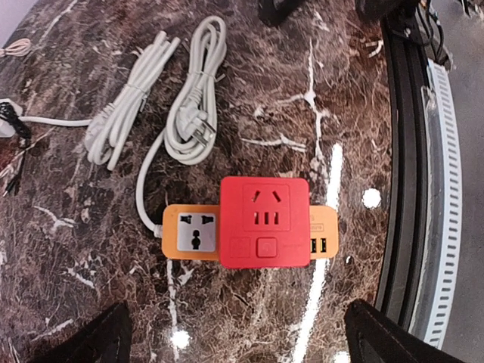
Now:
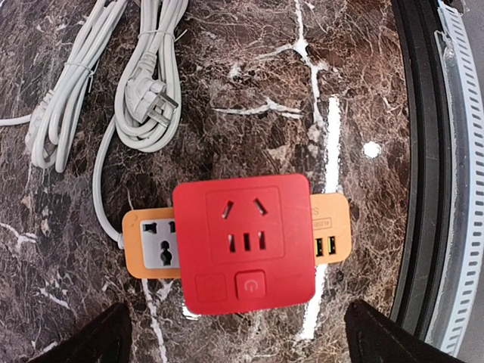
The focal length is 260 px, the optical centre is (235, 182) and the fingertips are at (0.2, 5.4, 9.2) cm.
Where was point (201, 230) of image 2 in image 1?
[237, 207]
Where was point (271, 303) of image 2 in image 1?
[279, 263]
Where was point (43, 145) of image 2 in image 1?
[102, 145]
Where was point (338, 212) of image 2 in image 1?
[329, 220]
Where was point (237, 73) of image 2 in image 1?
[260, 113]
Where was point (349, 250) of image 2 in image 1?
[336, 251]
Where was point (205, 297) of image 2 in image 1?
[235, 254]
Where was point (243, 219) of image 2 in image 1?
[265, 203]
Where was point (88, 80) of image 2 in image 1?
[141, 101]
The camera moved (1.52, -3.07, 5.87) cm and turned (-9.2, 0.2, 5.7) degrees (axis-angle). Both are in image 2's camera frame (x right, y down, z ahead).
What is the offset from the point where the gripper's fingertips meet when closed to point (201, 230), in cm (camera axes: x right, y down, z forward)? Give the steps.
In image 1: (237, 207)
Lens distortion: small
With the camera's turn undone = (237, 207) rotated by (9.2, -0.2, -5.7) degrees = (236, 165)
Parallax in y = 165 − 230 = -65 px
Pixels from centre = 165 − 182 = -17 px
Depth = (focal length × move down − pixels from centre × move ahead) / parallax = (260 × (-3.07) − (-17) × 5.87) / (-65) = (-798.2 − (-99.79)) / (-65) = -698.41 / (-65) = 10.7 cm
Right of the camera = (x − centre x) × depth / focal length = (201 − 235) × 10.7 / 260 = -1.4 cm
Down from the camera = (y − centre y) × depth / focal length = (230 − 182) × 10.7 / 260 = 2.0 cm
From the fingertips = (right, down, depth) − fingertips = (-1.4, 2.0, 10.7) − (0.2, 5.4, 9.2) = (-1.6, -3.4, 1.5) cm
Would closing now pinch that exact spot? no
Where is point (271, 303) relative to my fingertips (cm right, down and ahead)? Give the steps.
In image 1: (279, 263)
Lens distortion: noticeable, but triangulation still works here
With the camera's turn undone = (279, 263) rotated by (9.2, -0.2, -5.7) degrees = (282, 215)
Parallax in y = 215 − 303 = -88 px
Pixels from centre = 215 − 182 = 33 px
Depth = (focal length × move down − pixels from centre × move ahead) / parallax = (260 × (-3.07) − 33 × 5.87) / (-88) = (-798.2 − 193.71) / (-88) = -991.91 / (-88) = 11.3 cm
Right of the camera ≈ 1.7 cm
Down from the camera ≈ 5.7 cm
From the fingertips = (right, down, depth) − fingertips = (1.7, 5.7, 11.3) − (0.2, 5.4, 9.2) = (1.5, 0.3, 2.1) cm
Would closing now pinch that exact spot? no
